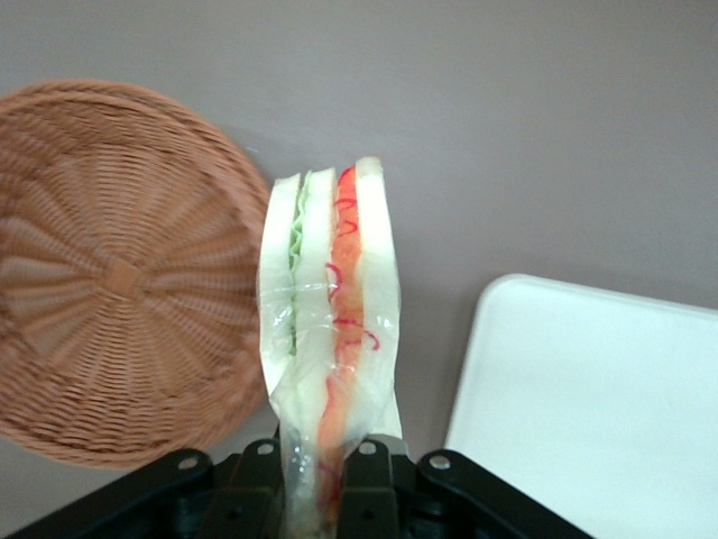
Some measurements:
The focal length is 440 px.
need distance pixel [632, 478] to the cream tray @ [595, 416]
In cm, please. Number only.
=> 7
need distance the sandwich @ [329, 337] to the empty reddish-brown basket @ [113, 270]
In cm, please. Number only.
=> 30
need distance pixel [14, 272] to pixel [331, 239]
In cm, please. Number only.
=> 35
